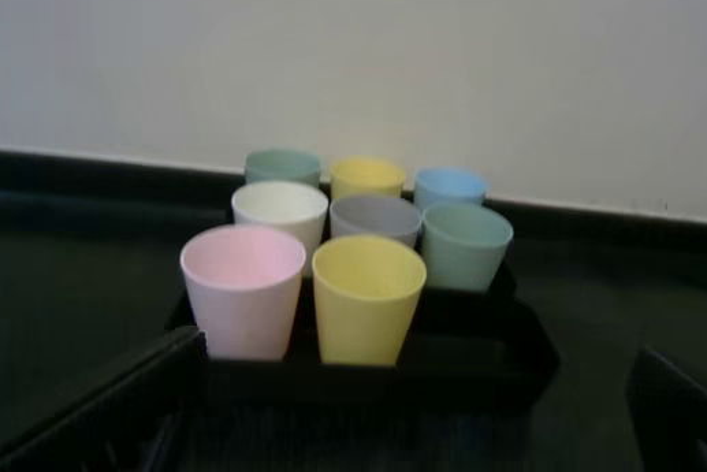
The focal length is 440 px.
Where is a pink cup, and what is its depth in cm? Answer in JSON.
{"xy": [242, 260], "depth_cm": 30.8}
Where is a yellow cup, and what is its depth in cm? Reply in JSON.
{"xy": [369, 271], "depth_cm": 31.8}
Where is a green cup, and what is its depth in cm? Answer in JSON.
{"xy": [300, 163], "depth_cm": 45.9}
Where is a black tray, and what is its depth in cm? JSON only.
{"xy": [482, 349], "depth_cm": 35.8}
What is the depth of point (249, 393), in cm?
27.4
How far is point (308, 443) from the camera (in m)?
0.26
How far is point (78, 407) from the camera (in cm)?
6.4
